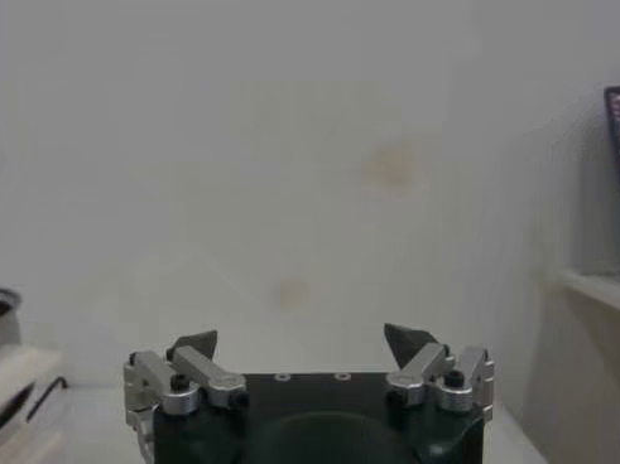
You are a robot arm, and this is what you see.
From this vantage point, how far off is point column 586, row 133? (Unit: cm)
About 60 cm.
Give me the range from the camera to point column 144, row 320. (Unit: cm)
About 61 cm.
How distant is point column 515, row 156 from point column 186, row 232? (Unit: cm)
About 48 cm.
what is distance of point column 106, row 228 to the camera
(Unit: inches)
About 23 in.
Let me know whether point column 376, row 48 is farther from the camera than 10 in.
Yes.
